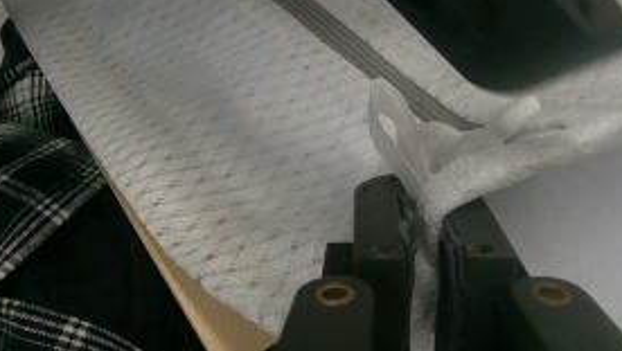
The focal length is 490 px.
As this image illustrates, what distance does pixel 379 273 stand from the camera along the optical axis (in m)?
0.08

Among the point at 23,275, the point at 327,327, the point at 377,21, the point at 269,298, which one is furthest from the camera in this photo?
the point at 23,275

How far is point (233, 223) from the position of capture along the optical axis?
0.14 meters

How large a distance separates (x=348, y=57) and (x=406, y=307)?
104 mm

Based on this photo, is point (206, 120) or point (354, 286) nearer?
point (354, 286)

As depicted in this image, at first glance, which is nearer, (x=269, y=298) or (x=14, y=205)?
(x=269, y=298)

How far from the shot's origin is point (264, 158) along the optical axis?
155mm

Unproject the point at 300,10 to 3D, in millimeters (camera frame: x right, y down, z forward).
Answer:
(-3, -58, 174)

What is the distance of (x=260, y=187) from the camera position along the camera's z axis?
5.87 inches

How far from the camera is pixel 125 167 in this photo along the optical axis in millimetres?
171

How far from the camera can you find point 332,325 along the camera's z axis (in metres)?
0.06

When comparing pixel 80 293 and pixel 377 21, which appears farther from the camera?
pixel 80 293

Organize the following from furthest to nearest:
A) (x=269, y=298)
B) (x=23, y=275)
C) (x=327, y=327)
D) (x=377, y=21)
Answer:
(x=23, y=275) → (x=377, y=21) → (x=269, y=298) → (x=327, y=327)

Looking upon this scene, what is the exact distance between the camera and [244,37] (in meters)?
0.18

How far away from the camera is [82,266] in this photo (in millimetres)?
258

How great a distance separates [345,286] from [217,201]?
0.09 meters

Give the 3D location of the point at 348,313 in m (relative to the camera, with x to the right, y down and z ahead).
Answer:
(0.005, 0.019, 0.065)

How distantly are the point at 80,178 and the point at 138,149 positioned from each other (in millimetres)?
130

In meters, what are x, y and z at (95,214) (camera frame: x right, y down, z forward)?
(-0.113, 0.021, 0.276)

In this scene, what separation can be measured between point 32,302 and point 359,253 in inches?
8.46

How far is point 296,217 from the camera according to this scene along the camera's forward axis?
13.8 cm

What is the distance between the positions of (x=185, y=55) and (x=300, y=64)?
49 mm

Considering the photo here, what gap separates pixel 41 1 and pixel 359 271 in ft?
0.69
